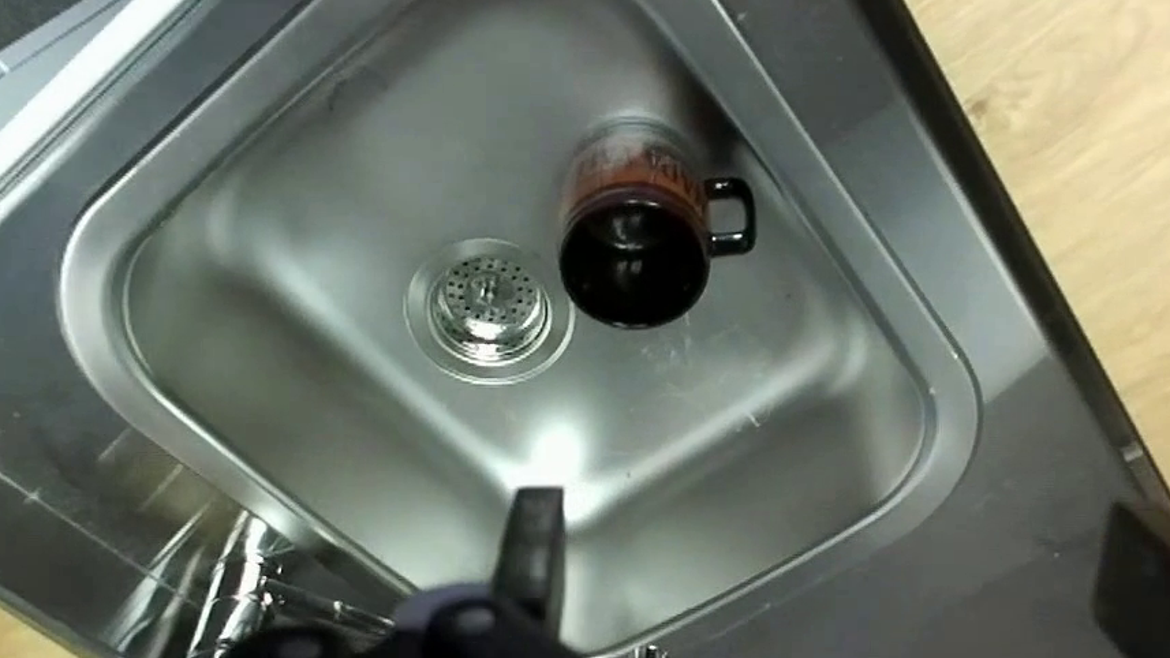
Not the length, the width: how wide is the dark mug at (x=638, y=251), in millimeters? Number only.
100
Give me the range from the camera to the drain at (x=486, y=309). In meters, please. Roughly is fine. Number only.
0.71
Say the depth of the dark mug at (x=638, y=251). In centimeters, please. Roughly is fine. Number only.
57
